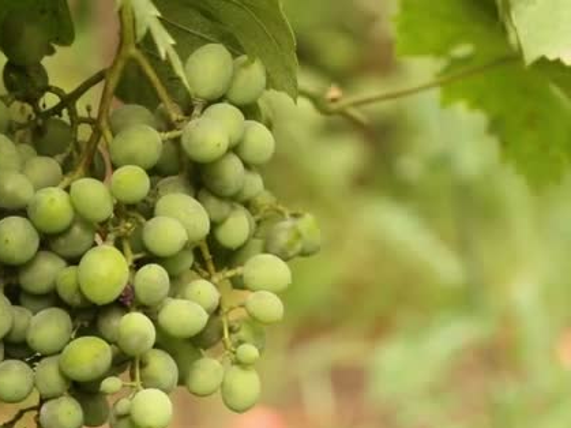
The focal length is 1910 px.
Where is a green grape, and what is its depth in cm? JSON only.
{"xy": [102, 274], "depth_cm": 59.6}
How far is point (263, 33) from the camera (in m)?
0.627
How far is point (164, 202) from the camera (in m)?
0.610
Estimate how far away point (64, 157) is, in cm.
62.3
